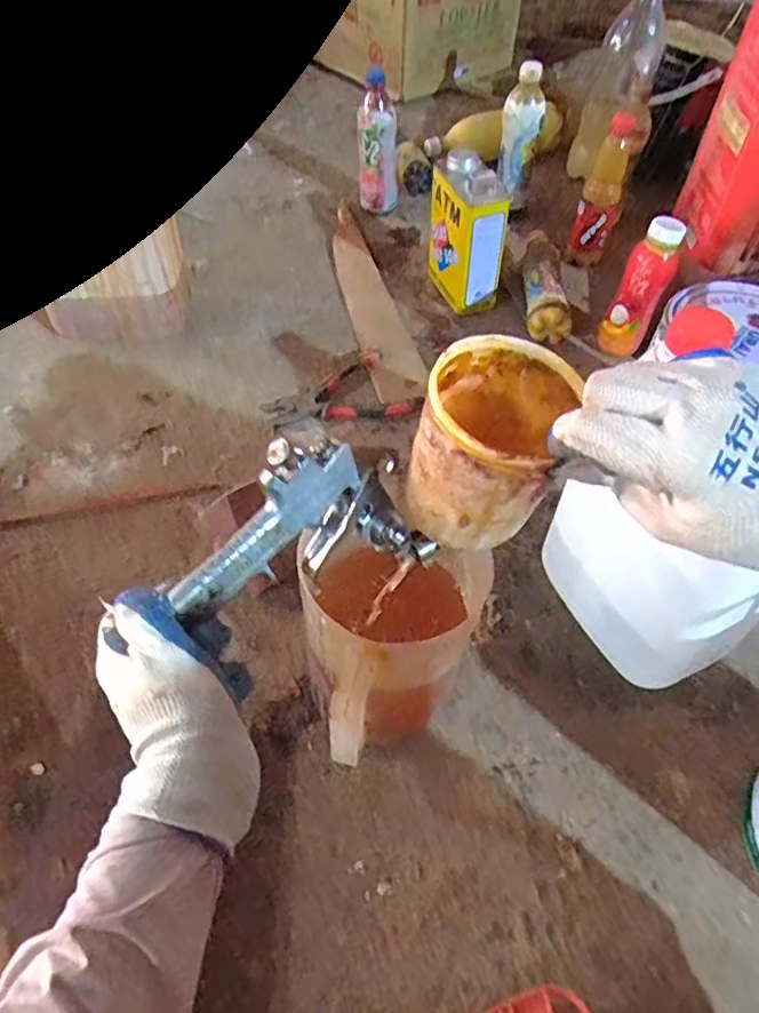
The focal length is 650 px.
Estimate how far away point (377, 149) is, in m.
1.034
